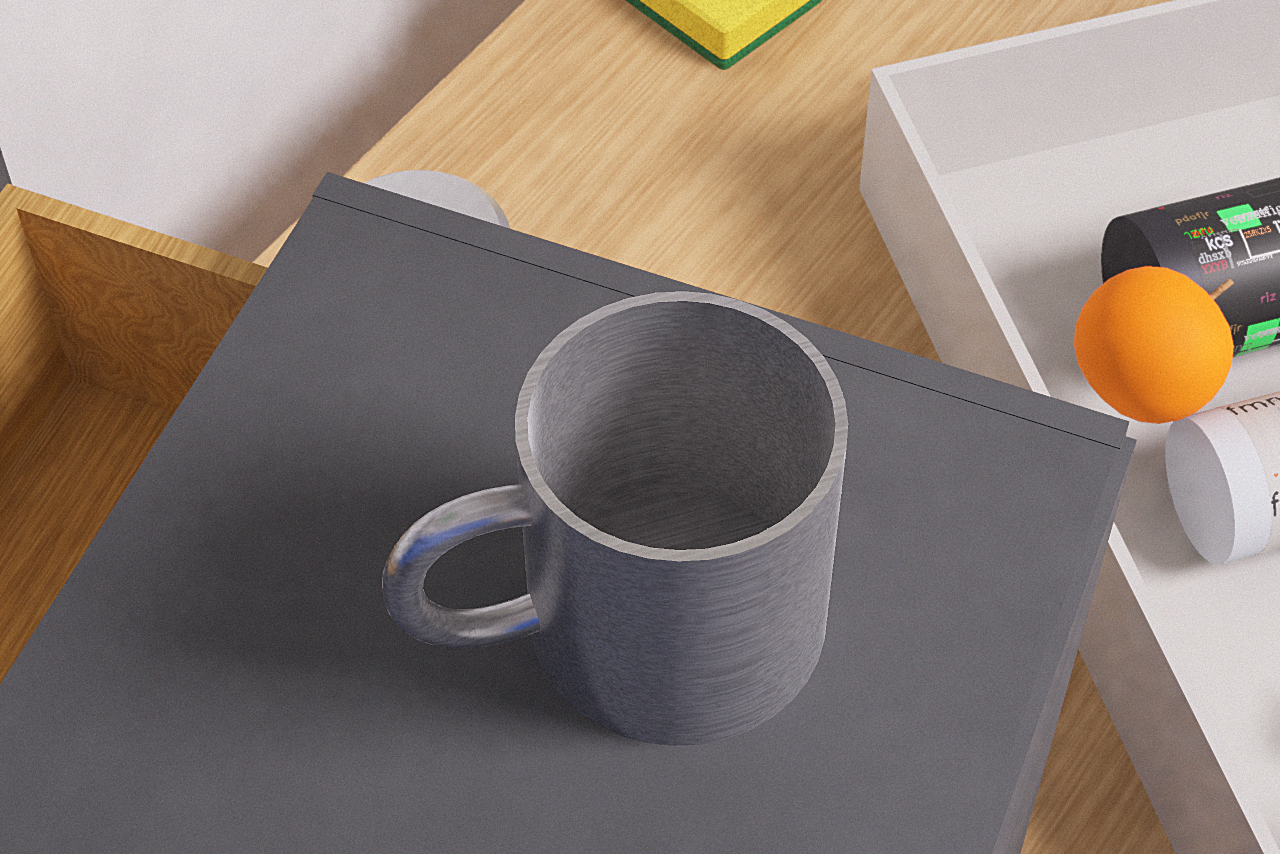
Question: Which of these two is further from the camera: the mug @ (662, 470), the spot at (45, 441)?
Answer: The spot at (45, 441) is the more distant one.

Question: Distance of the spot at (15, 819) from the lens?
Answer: Maybe 23.6 inches.

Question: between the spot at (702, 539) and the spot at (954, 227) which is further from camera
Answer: The more distant is the spot at (954, 227).

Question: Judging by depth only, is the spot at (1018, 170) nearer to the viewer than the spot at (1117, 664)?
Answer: nope

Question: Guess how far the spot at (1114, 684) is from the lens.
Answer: It's roughly 35.3 inches from the lens.

